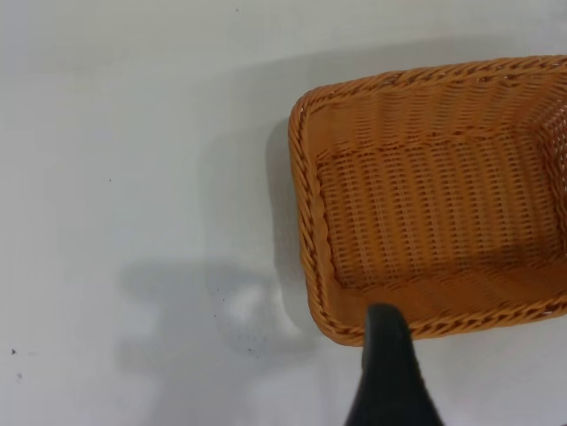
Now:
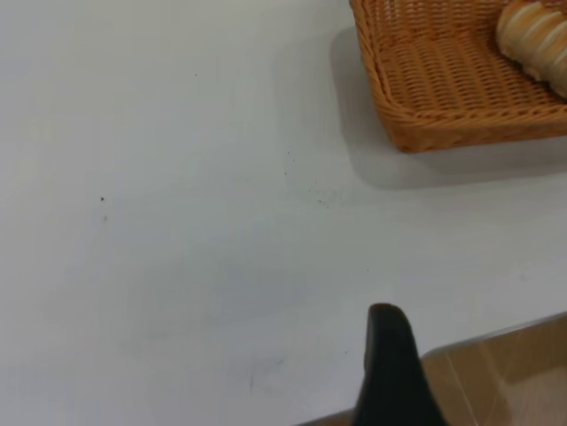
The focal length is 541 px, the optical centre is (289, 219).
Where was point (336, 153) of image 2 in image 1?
[268, 291]
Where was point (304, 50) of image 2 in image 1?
[238, 149]
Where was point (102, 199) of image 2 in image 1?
[13, 351]
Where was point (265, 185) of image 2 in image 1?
[192, 331]
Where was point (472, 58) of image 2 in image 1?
[417, 179]
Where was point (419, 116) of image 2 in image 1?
[354, 331]
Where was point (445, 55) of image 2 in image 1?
[390, 174]
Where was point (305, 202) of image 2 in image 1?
[234, 352]
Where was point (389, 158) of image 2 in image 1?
hidden
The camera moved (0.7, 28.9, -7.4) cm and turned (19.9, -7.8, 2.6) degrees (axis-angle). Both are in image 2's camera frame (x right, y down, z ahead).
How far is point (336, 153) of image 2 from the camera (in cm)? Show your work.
Match in image 1: (268, 291)
Lens distortion: small
Without the rotation = (268, 291) rotated by (-19.9, 7.8, -2.6) degrees = (353, 501)
Shift in y = 501 - 153 = 348 px
Pixels from centre = 501 - 219 = 282 px
Depth = (focal length * move down - pixels from centre * move ahead) / shift = (541 * 28.9 - 282 * (-7.4)) / 348 = (15634.9 - (-2086.8)) / 348 = 17721.7 / 348 = 50.9 cm
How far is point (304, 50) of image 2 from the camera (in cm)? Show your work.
Match in image 1: (238, 149)
Lens distortion: small
Without the rotation = (238, 149) rotated by (-19.9, 7.8, -2.6) degrees = (314, 340)
Shift in y = 340 - 50 = 290 px
Pixels from centre = 340 - 219 = 121 px
Depth = (focal length * move down - pixels from centre * move ahead) / shift = (541 * 28.9 - 121 * (-7.4)) / 290 = (15634.9 - (-895.4)) / 290 = 16530.3 / 290 = 57.0 cm
